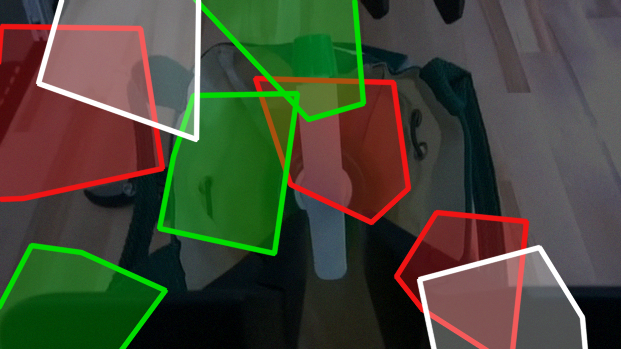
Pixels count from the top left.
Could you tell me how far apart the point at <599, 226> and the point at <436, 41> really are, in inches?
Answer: 9.2 inches.
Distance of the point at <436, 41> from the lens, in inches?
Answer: 13.7 inches.
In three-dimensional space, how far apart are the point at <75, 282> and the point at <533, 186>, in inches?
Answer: 15.7 inches.
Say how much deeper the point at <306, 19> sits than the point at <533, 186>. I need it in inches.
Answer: 3.8 inches.
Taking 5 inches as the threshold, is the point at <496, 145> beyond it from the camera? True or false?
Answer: True.
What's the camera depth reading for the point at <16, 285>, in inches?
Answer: 10.2 inches.
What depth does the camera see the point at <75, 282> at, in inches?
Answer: 10.2 inches.
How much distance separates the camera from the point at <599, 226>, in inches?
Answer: 10.2 inches.
